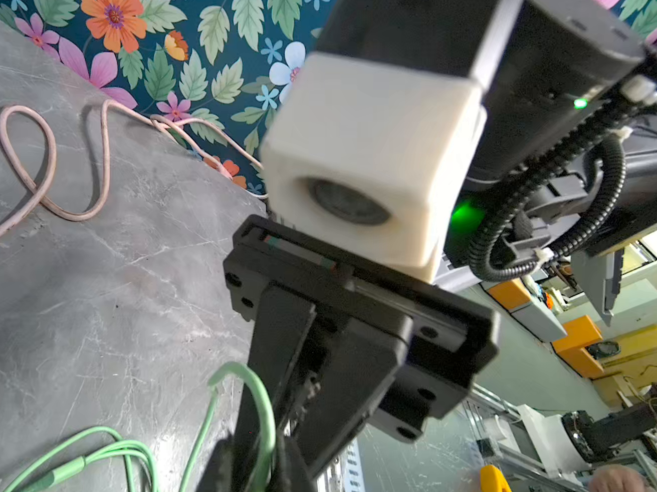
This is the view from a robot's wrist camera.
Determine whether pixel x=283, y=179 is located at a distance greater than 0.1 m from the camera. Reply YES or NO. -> NO
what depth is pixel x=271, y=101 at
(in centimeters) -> About 55.3 cm
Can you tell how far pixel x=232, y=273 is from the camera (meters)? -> About 0.121 m
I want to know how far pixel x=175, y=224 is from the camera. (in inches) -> About 16.3 in
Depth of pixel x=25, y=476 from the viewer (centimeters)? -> About 18.1 cm
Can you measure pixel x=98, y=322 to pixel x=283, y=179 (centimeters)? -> About 29.8 cm
